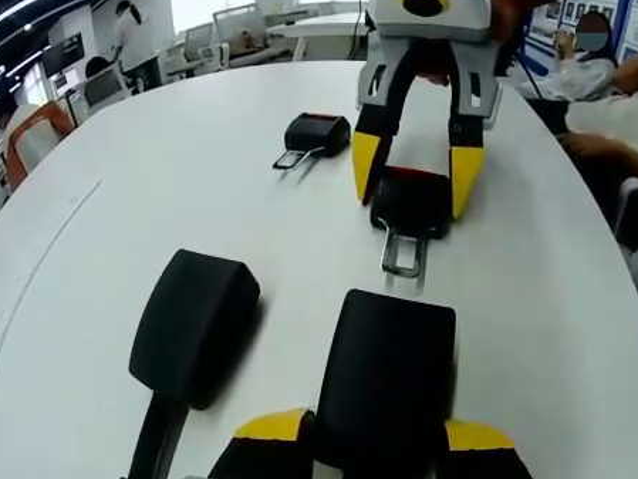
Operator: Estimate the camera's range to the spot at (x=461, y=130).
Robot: The spot at (x=461, y=130) sits 17.3cm from the camera.
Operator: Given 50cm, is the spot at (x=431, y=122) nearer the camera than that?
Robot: yes
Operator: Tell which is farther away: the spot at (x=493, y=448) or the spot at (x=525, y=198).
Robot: Of the spot at (x=493, y=448) and the spot at (x=525, y=198), the one with the larger depth is the spot at (x=525, y=198).
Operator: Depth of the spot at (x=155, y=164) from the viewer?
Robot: The camera sees the spot at (x=155, y=164) at a depth of 30.0cm.
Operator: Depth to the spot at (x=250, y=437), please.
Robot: The spot at (x=250, y=437) sits 8.3cm from the camera.
